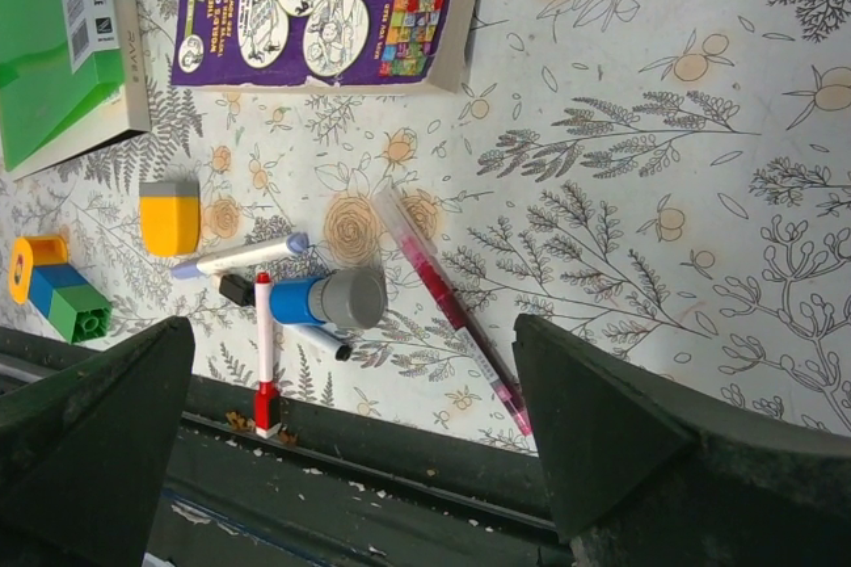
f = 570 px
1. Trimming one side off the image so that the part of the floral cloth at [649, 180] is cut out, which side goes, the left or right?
right
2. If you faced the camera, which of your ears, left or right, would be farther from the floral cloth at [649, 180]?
right
